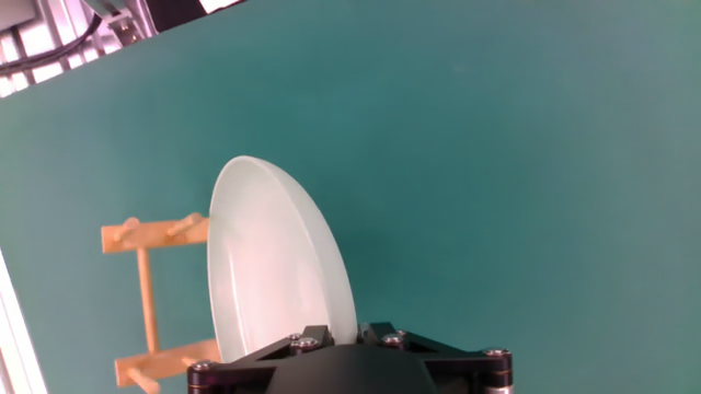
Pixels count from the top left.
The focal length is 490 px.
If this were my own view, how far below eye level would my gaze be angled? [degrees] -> 84 degrees
